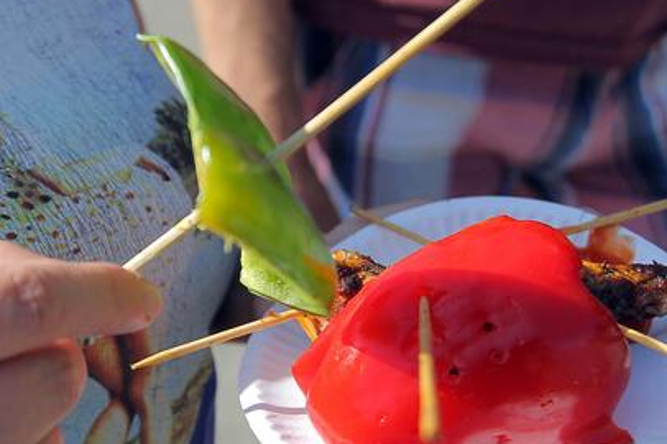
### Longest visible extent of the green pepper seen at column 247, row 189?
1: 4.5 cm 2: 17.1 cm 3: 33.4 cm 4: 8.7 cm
4

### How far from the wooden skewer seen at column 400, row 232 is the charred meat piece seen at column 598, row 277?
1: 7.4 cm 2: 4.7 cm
1

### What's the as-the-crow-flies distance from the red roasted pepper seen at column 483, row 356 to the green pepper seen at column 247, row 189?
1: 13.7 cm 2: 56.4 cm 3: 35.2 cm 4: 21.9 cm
1

